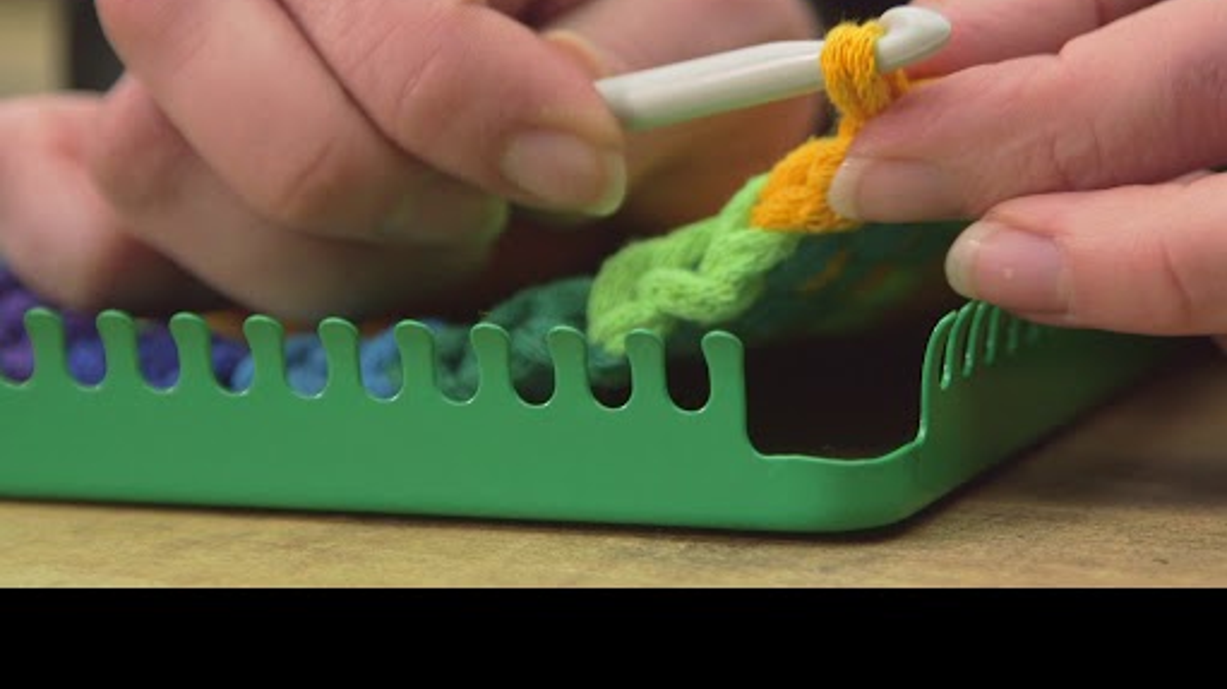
depth to the white crochet hook = 0.486m.
depth at the surface at (330,250) = 0.545m.
direct distance the white crochet hook at (757,73)–the surface at (330,250) = 0.104m.
Euclidean the surface at (1096,387)–the surface at (462,222) = 0.120m.
the surface at (462,222) distance from lens = 0.536m.
